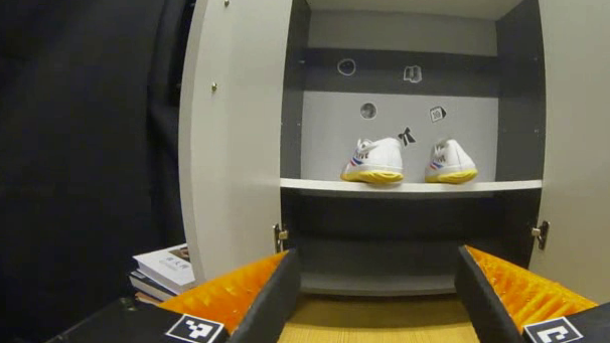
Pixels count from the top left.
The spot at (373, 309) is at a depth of 57.5 cm.
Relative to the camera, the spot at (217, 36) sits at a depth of 29.1 cm.
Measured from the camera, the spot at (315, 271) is 56.2 cm away.
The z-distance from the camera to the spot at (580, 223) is 32.8 cm.
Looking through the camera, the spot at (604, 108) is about 26.6 cm away.
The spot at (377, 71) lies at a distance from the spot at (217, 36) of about 47.5 cm.
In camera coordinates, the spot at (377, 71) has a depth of 67.6 cm.
